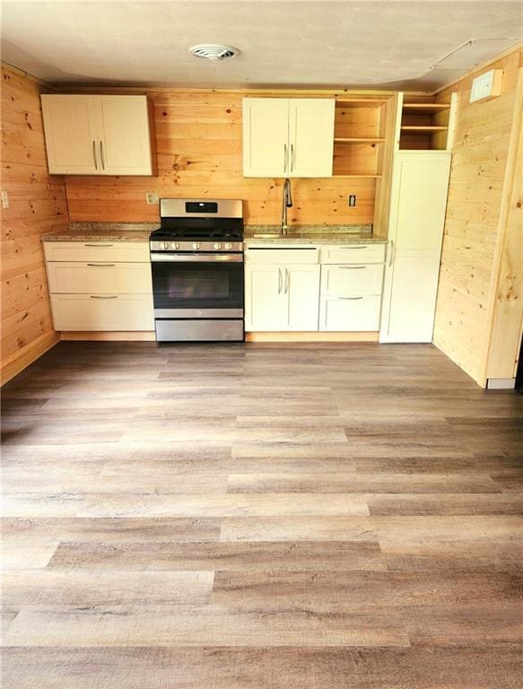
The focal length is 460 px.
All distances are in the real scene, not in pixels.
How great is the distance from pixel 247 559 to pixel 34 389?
7.19 feet

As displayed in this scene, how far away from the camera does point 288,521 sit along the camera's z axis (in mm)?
1928

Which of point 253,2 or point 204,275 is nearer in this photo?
point 253,2

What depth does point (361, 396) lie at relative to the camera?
312cm

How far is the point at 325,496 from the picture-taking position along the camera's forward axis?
2.09 metres

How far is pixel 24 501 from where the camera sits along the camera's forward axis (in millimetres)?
2045

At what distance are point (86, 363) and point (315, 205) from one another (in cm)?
256

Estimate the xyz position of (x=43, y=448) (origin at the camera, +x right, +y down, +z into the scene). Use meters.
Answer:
(-1.17, 0.56, 2.49)

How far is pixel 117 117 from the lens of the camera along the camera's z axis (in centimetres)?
390

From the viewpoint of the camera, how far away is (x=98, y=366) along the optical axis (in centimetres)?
364

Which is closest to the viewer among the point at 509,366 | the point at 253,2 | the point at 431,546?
the point at 431,546

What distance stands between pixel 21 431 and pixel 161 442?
83 cm

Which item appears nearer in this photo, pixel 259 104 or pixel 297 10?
pixel 297 10

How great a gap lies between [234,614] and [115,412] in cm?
167

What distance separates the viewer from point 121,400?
10.0ft

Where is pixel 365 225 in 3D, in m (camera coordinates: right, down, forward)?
(1.02, -1.17, 4.56)

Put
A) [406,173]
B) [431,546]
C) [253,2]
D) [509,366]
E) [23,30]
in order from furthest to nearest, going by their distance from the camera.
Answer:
[406,173] > [509,366] > [23,30] > [253,2] > [431,546]

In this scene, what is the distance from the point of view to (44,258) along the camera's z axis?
397 centimetres

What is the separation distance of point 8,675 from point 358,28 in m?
3.24

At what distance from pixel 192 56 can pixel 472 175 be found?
7.09ft

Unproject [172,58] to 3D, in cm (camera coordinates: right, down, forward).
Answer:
(-61, -197, 319)

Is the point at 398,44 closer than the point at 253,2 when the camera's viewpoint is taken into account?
No

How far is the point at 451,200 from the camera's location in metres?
3.80
